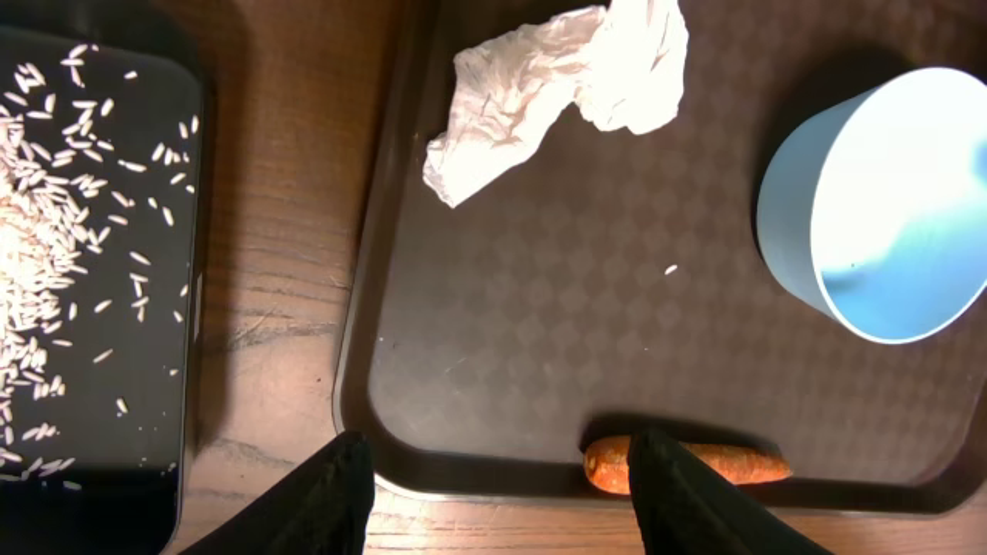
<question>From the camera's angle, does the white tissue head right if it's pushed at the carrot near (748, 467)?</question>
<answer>Yes.</answer>
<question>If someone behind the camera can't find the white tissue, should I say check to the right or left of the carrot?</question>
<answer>Left.</answer>
